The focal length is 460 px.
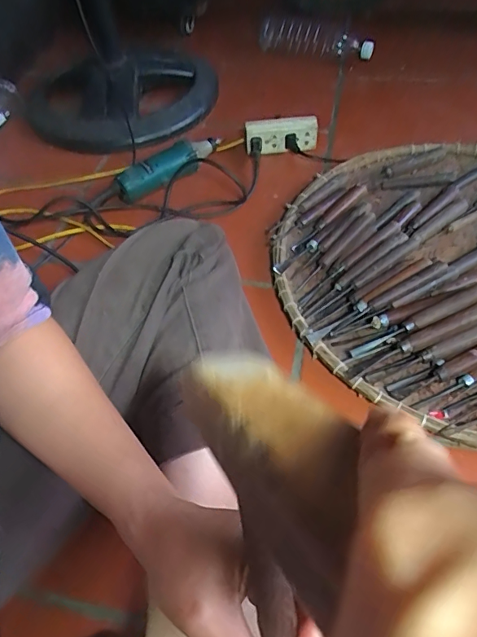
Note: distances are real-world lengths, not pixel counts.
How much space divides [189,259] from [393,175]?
474 mm

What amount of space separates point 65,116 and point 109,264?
63.1cm

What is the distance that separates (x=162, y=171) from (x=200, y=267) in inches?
14.21

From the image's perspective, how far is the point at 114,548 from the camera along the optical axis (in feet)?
1.42

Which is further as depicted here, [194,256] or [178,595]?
[194,256]

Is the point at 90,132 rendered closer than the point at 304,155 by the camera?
No

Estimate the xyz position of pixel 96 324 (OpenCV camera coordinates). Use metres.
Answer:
(-0.134, 0.006, 0.428)

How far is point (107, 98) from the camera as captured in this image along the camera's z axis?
910mm

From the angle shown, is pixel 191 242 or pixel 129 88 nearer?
pixel 191 242

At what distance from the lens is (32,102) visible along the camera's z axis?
94.2cm

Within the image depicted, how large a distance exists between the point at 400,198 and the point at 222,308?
1.369 feet

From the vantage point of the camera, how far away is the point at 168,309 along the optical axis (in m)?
0.44

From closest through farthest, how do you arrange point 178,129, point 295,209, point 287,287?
point 287,287 < point 295,209 < point 178,129

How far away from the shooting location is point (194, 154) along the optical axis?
77.1 centimetres

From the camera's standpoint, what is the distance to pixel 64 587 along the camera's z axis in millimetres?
421

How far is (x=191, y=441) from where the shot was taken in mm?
371

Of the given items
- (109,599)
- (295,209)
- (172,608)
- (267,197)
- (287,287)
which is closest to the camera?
(172,608)

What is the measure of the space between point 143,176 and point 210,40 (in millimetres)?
802

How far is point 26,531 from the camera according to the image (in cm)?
36.2

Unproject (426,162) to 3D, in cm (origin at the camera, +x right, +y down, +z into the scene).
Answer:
(31.2, -25.8, 75.4)

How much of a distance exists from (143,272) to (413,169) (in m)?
0.54

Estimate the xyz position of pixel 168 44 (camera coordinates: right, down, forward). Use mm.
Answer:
(-178, -699, 1162)

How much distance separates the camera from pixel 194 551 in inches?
9.15
